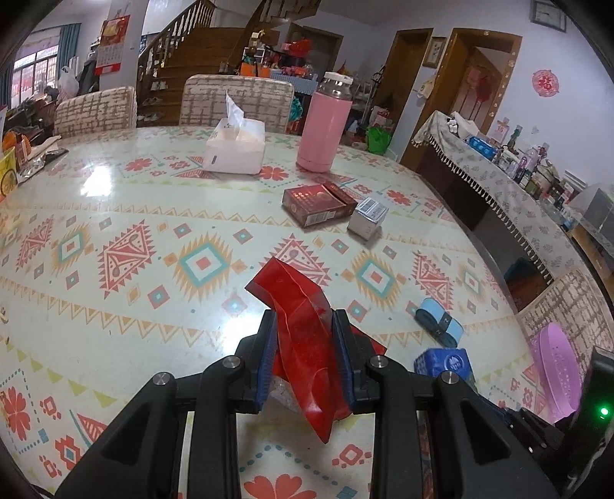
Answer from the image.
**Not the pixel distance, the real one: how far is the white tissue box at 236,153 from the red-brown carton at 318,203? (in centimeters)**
About 15.0 centimeters.

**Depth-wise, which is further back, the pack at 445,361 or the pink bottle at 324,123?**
The pink bottle is farther.

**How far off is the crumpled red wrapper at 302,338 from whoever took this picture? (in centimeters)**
Roughly 11.7 centimeters.

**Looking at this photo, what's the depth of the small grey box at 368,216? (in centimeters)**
About 28.2 centimeters from the camera.

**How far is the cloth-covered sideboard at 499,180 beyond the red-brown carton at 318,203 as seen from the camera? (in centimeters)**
Around 55.7 centimeters, I think.

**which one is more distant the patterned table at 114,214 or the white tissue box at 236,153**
The white tissue box is further.

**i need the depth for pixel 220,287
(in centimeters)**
Roughly 20.3 centimeters.

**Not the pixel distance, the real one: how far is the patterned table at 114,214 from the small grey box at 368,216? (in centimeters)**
That's roughly 32.7 centimeters.

